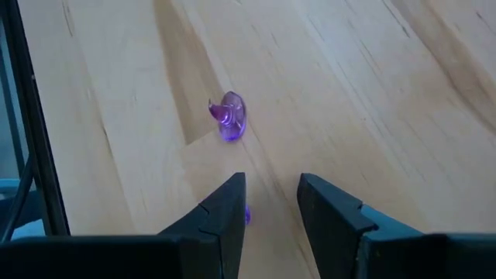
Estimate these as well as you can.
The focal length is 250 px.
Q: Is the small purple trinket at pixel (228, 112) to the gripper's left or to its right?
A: Left.
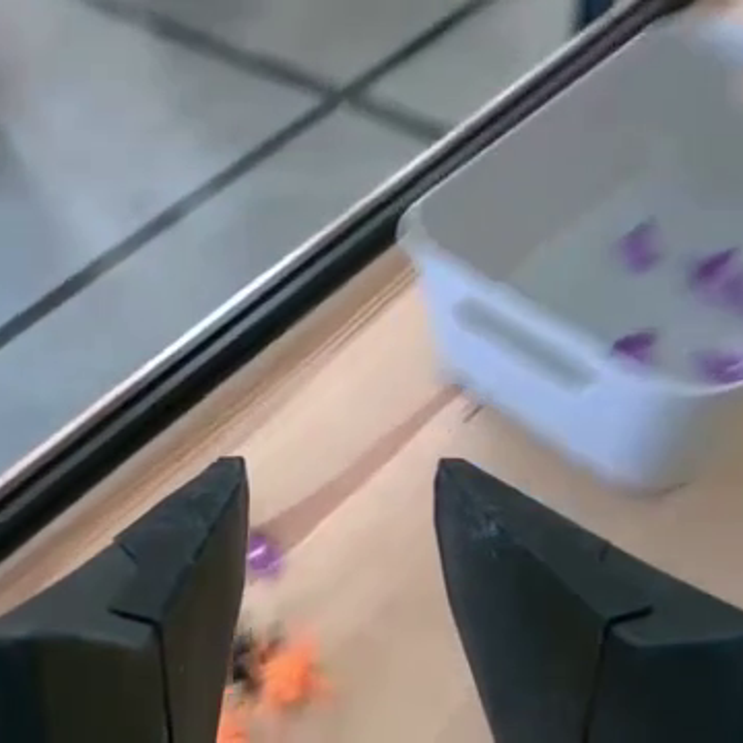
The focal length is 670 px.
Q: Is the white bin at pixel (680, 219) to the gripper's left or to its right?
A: Right.
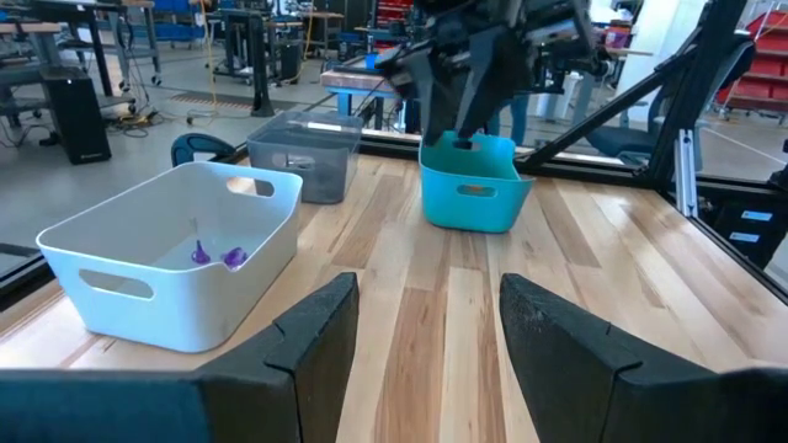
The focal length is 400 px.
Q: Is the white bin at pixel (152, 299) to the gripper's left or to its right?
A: Left.
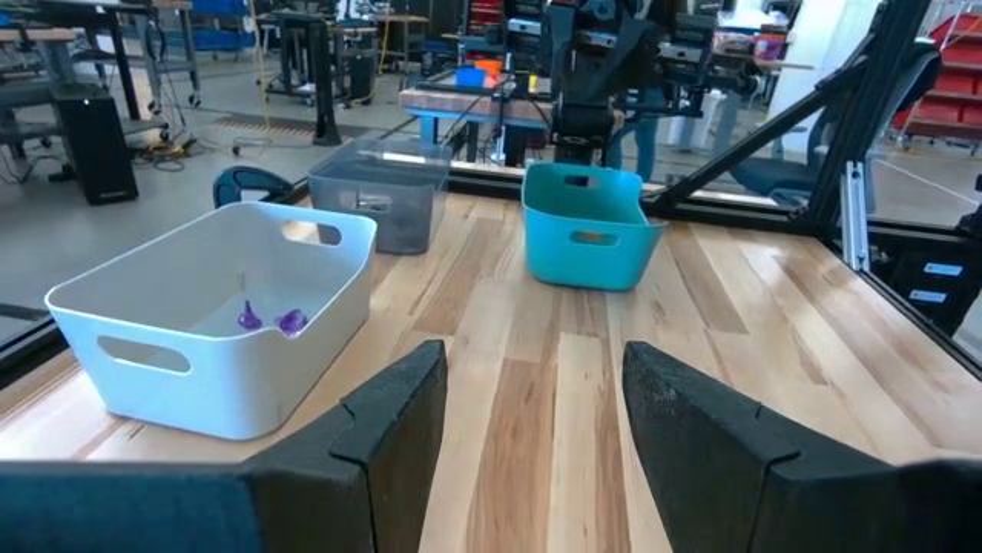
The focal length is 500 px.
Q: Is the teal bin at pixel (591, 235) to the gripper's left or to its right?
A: Right.
